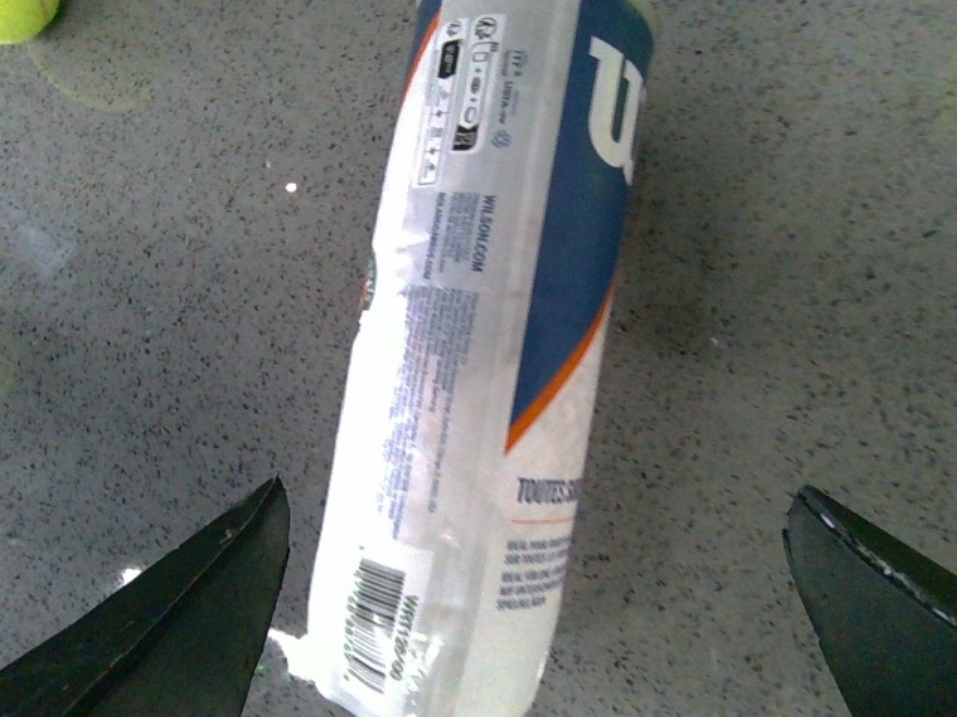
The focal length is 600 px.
Q: Relative to the ball, does the gripper go away from or toward it when sliding slightly right in the camera's view?
A: away from
Q: To look directly at the ball, should a person facing the camera head-on turn left or right?
A: right
